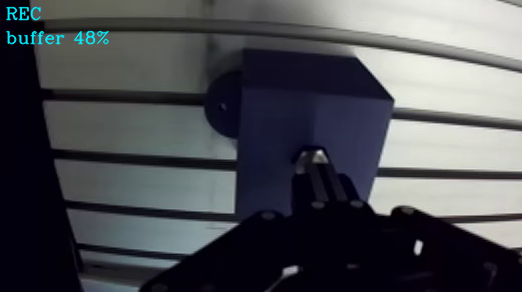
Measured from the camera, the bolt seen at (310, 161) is 7 inches away.
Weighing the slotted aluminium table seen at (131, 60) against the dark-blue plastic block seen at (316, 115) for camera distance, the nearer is the dark-blue plastic block.
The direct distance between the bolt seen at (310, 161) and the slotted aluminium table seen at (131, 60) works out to 5 inches.
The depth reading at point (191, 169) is 11 inches.
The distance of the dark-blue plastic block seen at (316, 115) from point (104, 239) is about 9 inches.
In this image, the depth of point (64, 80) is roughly 9 inches.
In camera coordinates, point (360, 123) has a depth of 7 inches.
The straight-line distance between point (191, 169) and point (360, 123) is 6 inches.
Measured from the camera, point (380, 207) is 12 inches away.
